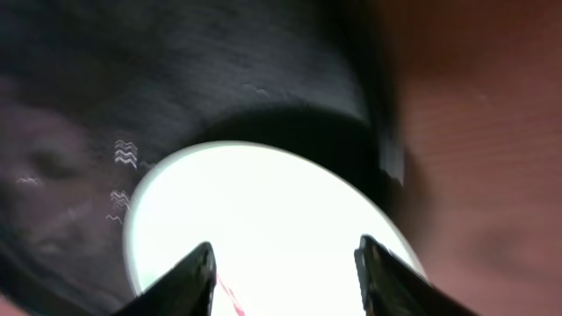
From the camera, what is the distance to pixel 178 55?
156 millimetres

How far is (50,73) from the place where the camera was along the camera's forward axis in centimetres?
18.1

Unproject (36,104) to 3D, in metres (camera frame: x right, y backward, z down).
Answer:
(-0.164, -0.191, -0.036)

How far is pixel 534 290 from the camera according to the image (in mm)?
163

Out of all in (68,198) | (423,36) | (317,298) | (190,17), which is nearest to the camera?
(423,36)

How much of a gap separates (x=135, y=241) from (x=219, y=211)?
0.079m

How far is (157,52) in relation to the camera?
0.159 metres

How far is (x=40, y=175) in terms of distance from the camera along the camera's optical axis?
213mm

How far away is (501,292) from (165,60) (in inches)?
9.33

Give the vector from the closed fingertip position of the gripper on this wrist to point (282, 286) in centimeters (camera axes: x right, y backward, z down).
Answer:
(0.3, -8.9, 4.9)

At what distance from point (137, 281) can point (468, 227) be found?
0.237 meters

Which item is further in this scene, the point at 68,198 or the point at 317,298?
the point at 68,198

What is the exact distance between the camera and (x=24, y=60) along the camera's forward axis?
18.2cm

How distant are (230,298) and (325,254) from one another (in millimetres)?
82

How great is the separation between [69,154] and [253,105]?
0.143 meters

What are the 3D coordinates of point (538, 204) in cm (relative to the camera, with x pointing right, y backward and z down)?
(13.6, -14.8, 2.5)

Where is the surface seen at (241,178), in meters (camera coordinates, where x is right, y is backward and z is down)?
(-0.021, -0.164, 0.012)

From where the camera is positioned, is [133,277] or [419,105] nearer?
[419,105]

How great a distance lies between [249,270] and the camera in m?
0.187

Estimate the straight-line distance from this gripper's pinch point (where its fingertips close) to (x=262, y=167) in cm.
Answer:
7.0

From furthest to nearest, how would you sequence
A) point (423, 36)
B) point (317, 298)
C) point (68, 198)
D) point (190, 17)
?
point (68, 198) → point (317, 298) → point (190, 17) → point (423, 36)

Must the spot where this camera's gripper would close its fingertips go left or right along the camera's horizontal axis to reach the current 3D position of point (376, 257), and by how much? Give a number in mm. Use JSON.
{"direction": "right", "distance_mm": 26}

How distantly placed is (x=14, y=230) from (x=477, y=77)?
13.77 inches

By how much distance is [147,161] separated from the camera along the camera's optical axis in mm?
181

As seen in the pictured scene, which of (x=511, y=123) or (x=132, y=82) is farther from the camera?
(x=132, y=82)

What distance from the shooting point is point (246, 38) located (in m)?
0.145

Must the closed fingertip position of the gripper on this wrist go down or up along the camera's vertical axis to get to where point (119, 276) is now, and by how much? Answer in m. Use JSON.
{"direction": "down", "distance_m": 0.064}
